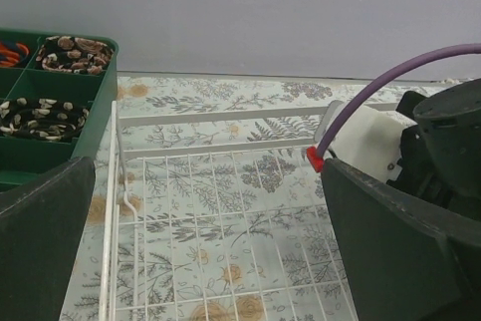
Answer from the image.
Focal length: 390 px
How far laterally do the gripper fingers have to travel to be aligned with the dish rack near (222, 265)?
It's 1.3 cm to the right.
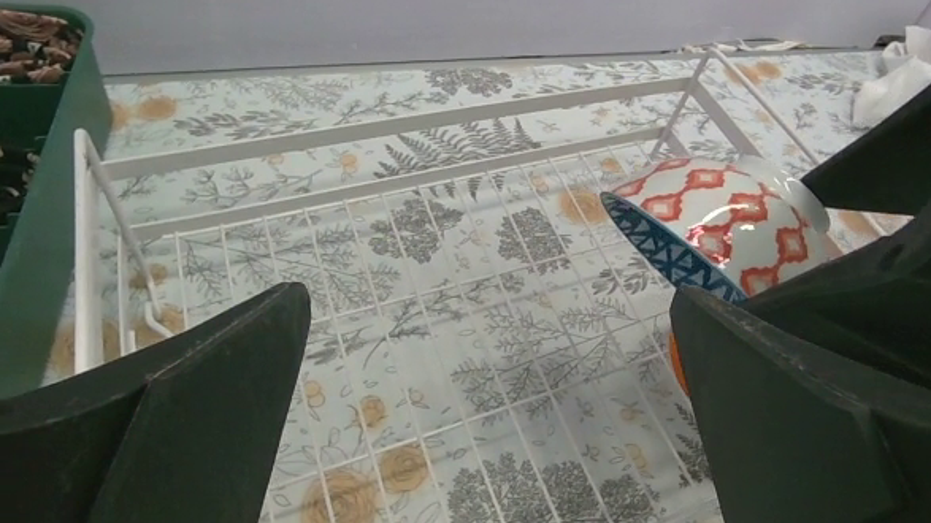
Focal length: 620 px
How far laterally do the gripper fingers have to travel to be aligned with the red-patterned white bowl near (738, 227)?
It's 9.0 cm to the right.
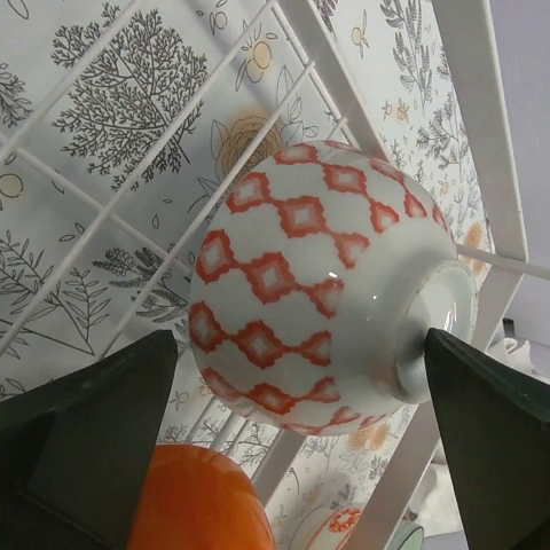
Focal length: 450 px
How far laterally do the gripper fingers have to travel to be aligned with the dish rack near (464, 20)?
It's 4.1 cm to the right.
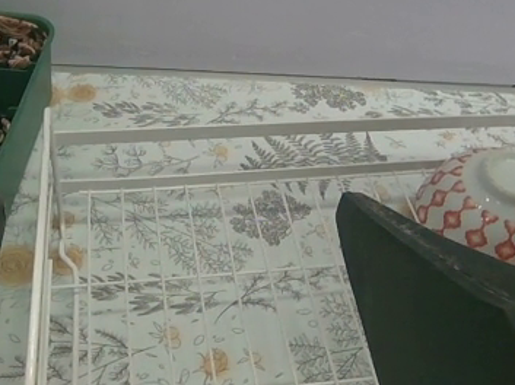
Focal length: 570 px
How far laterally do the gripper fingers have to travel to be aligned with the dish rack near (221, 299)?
It's 3.6 cm to the right.
